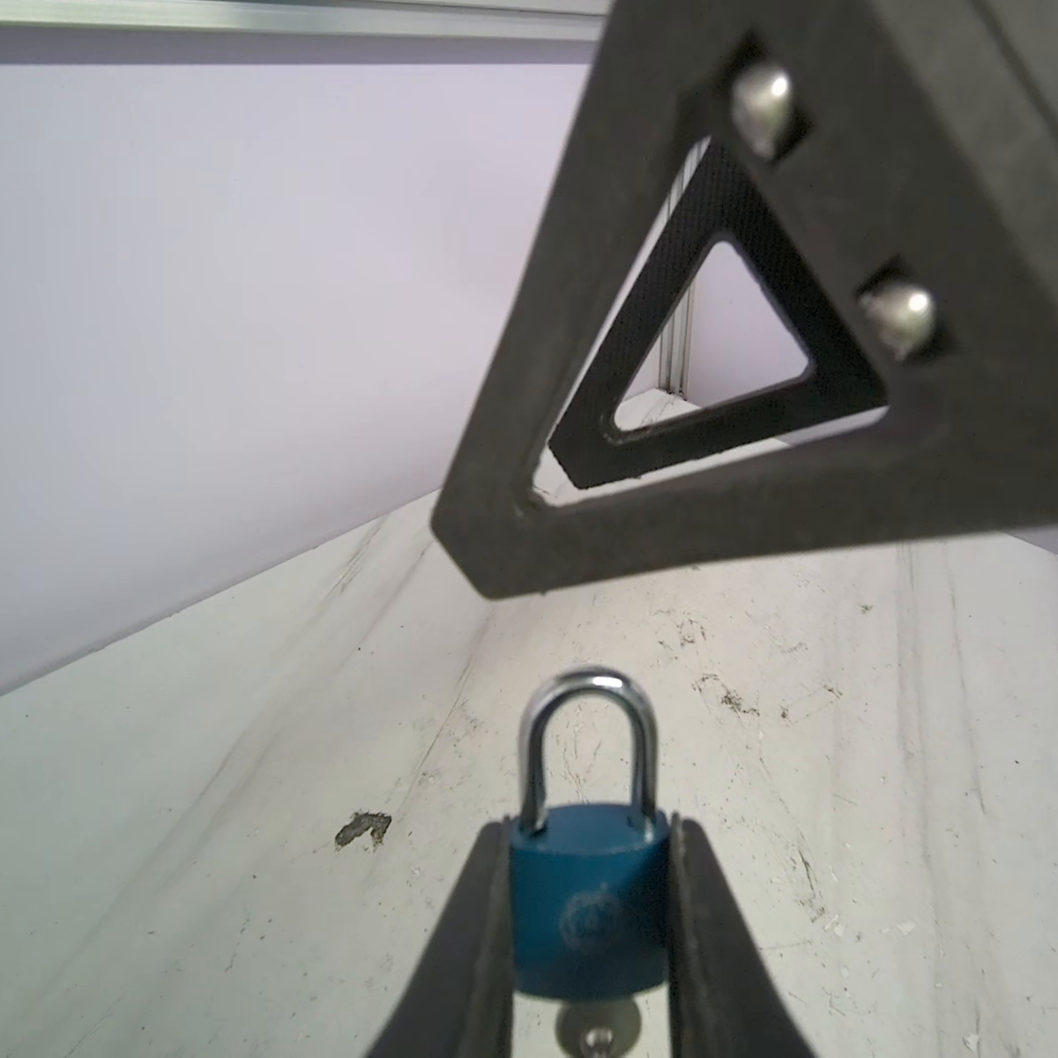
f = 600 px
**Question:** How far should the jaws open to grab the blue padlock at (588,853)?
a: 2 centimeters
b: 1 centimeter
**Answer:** a: 2 centimeters

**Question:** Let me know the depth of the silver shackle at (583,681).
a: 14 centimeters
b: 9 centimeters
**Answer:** b: 9 centimeters

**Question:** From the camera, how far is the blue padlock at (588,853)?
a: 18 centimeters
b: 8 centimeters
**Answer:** b: 8 centimeters

